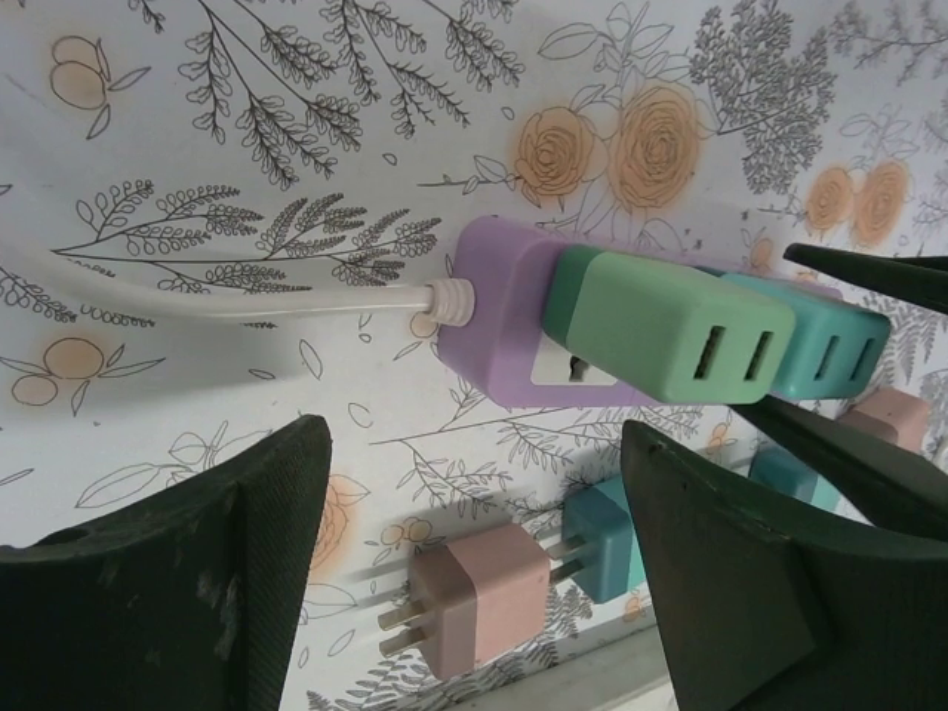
If you cut out the purple power strip and the plug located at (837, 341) and pasted them in a row reversing their left-to-right order, which would be leftmost, the purple power strip or the plug? Answer in JSON.
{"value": "the plug"}
If the purple power strip were pushed sideways until it fit snugly against the plug, which way would it travel in the photo, left or right? Answer in JSON.
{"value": "right"}
